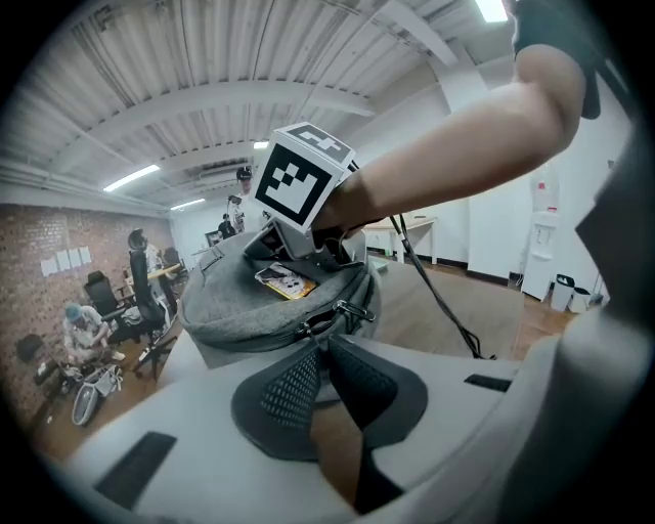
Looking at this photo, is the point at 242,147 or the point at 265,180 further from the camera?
the point at 242,147

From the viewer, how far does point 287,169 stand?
0.360 ft

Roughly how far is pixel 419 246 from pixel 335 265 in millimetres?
2782

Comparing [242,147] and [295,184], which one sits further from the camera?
[242,147]

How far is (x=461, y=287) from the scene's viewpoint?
0.344 metres

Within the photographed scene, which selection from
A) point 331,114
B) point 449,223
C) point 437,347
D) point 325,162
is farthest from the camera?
point 331,114

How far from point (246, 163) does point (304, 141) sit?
15.734ft

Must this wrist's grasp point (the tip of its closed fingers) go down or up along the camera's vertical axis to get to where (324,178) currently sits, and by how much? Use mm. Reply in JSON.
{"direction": "up", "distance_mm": 113}

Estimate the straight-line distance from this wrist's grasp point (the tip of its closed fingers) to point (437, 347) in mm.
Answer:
234

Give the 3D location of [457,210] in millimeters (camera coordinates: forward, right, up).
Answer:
(1695, 1867, 659)

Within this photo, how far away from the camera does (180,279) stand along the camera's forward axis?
3889 millimetres

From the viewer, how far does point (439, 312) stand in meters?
0.280

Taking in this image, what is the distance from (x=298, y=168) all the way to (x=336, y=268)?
4.65 inches

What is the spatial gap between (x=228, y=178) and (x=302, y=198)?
498.2cm

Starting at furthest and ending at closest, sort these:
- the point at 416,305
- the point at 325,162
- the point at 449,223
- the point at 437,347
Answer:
the point at 449,223, the point at 416,305, the point at 437,347, the point at 325,162

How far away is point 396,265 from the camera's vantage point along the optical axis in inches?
22.74

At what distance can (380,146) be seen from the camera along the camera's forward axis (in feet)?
7.860

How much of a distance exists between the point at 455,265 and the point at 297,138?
2.727m

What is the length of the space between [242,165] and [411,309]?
4775mm

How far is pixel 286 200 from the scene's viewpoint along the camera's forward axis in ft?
0.406

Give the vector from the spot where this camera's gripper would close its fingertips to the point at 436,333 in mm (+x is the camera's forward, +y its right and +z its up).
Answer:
(126, 205, -89)

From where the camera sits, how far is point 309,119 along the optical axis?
2513 mm

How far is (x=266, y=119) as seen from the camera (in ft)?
7.175

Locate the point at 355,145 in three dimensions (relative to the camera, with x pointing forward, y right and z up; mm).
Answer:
(2863, 691, 2412)

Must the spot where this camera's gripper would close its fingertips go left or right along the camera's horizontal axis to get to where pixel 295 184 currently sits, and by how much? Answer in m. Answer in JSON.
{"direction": "left", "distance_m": 0.031}

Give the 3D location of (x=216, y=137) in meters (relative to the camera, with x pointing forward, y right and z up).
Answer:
(2.201, -2.103, 2.364)
